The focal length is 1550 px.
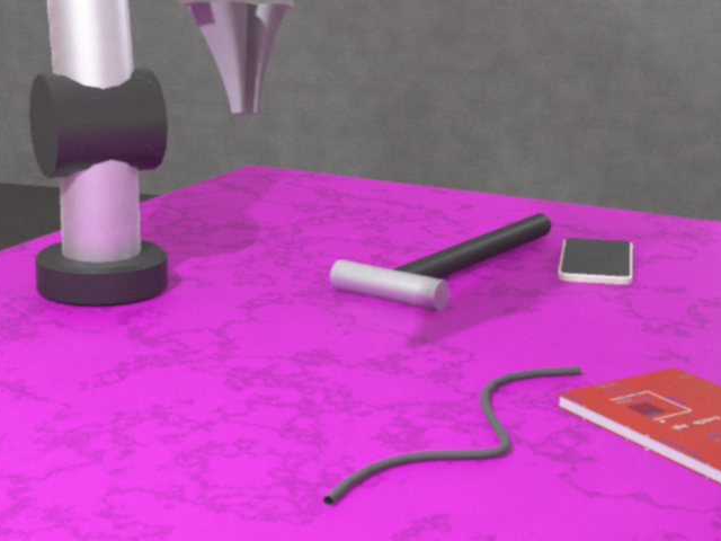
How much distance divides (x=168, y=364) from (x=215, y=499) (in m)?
0.26

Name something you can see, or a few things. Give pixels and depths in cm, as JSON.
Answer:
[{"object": "hammer", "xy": [438, 265], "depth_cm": 142.7}, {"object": "phone", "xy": [596, 262], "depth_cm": 148.8}]

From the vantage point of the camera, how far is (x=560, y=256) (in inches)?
60.54

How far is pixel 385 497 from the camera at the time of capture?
0.97m

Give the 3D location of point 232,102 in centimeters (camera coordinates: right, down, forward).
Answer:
(-8.6, -11.4, 104.8)

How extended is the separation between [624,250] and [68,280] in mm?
547

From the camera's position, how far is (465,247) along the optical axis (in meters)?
1.47

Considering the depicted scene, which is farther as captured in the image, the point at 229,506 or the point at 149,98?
the point at 149,98

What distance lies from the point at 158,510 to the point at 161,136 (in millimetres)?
479

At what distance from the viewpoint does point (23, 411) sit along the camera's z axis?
1.10 meters

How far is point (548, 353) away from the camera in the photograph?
1246 mm

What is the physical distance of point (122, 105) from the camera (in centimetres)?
132.4

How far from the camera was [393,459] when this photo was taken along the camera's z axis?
1013 millimetres

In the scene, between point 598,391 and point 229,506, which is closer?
point 229,506

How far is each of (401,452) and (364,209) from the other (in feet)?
2.32

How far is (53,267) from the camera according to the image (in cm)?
134.8

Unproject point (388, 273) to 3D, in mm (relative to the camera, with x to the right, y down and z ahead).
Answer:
(24, 2, 1374)

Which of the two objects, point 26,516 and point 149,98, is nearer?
point 26,516
